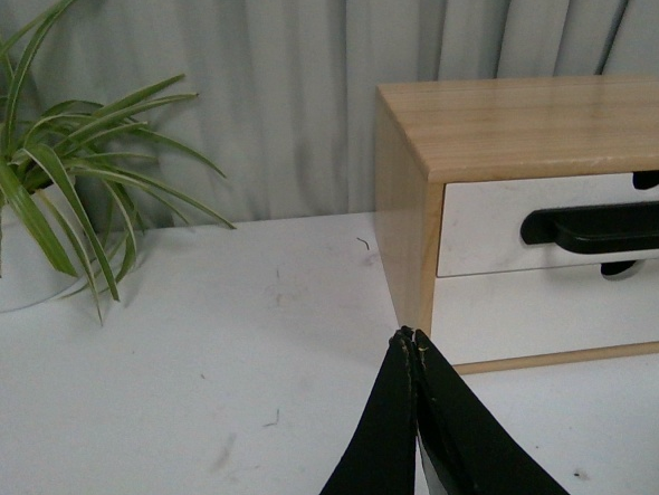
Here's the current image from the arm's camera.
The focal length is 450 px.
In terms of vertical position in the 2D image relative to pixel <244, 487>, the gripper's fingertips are further up.
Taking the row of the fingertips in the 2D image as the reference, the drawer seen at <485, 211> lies above it.
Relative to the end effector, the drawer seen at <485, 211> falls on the right.
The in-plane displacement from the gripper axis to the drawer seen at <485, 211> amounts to 3.3 in to the right and 3.0 in down.
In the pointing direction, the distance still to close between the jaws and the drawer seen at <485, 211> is 8.1 in.
